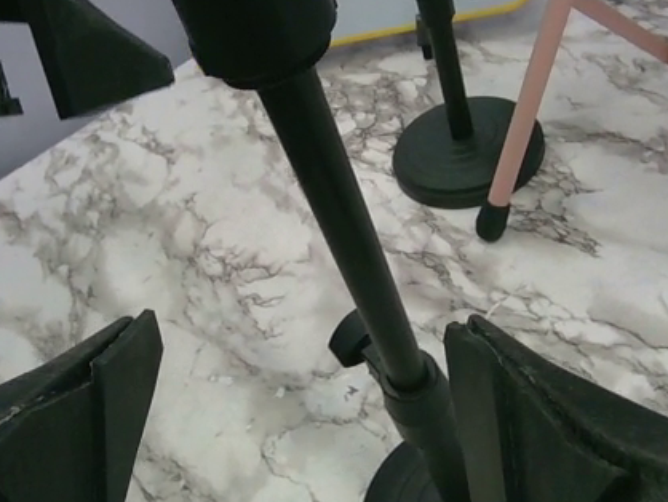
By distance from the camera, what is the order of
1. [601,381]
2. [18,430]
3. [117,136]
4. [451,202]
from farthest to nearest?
[117,136] > [451,202] > [601,381] > [18,430]

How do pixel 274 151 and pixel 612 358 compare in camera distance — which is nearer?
pixel 612 358

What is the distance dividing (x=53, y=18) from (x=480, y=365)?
0.909ft

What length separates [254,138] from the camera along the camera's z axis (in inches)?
23.09

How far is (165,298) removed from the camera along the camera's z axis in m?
0.476

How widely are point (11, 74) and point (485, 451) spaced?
74.7 centimetres

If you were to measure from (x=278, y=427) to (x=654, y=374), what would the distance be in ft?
0.678

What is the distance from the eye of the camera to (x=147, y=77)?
28.7 cm

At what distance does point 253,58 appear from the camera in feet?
0.336

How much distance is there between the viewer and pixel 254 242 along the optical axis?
486mm

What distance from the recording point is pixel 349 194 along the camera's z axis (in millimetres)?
134

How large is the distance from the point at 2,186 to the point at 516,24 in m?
0.563

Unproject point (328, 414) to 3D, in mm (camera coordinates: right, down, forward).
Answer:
(-3, 95, 364)

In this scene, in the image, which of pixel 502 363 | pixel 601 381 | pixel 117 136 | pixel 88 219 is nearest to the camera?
pixel 502 363

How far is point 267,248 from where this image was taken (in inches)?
18.79

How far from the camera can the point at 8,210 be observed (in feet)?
2.119

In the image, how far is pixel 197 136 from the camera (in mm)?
622

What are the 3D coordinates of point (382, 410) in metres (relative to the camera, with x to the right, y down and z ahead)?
(0.027, 0.090, 0.355)

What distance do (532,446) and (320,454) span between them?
0.273 metres

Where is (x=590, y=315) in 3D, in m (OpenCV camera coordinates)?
(0.145, 0.037, 0.354)

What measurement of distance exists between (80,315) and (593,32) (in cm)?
48.6

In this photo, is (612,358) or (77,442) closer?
(77,442)

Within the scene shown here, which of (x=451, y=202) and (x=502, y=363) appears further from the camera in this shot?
(x=451, y=202)
